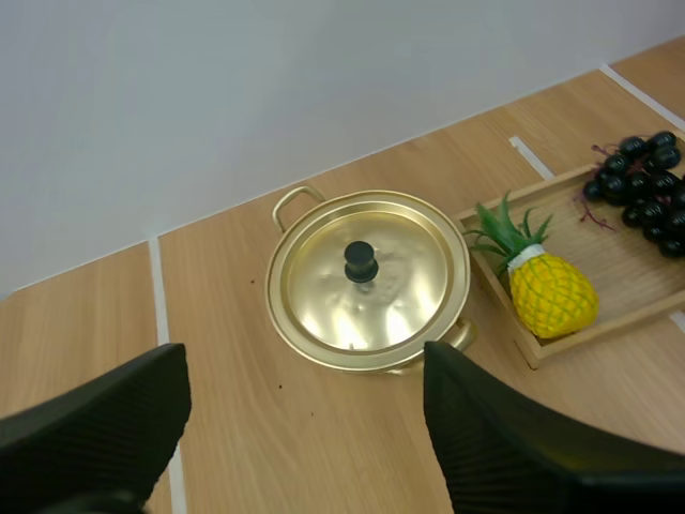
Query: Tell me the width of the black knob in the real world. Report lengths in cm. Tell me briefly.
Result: Probably around 2.4 cm.
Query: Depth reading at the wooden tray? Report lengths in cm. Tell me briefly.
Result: Estimated at 36.5 cm.
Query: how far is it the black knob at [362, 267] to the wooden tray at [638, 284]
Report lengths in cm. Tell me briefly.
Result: ~25.0 cm
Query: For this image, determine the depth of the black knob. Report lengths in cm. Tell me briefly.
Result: Roughly 32.2 cm.
